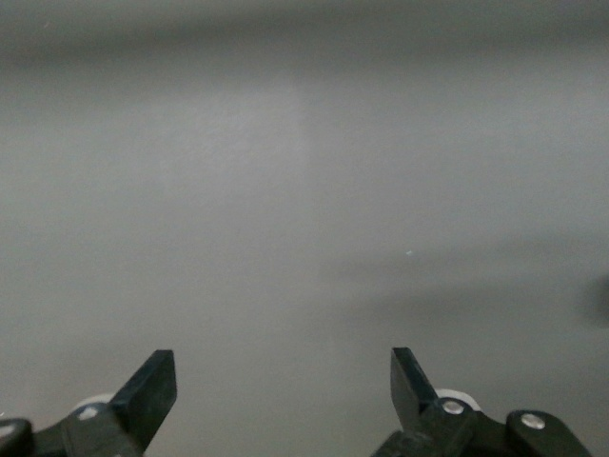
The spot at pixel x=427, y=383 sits 12.1 centimeters from the camera.
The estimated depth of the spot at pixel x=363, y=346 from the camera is 57.8 centimeters.
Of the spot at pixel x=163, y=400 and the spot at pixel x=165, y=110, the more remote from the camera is the spot at pixel x=165, y=110.
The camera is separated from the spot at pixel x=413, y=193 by 54.0 centimeters.
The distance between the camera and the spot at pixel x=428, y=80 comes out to 51.5 centimeters.
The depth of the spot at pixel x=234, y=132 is 53.5 centimeters.
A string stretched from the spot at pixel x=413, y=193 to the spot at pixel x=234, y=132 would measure 27.6 centimeters.
